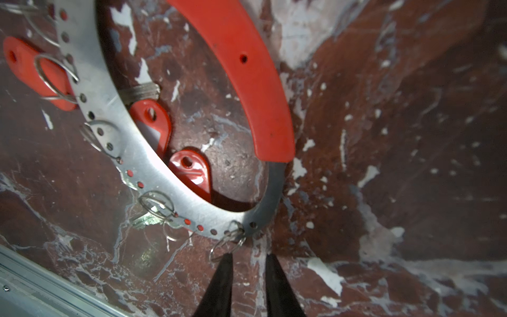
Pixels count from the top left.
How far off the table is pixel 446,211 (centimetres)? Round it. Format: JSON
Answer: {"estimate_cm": 0}
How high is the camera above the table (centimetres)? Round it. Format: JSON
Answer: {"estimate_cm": 8}
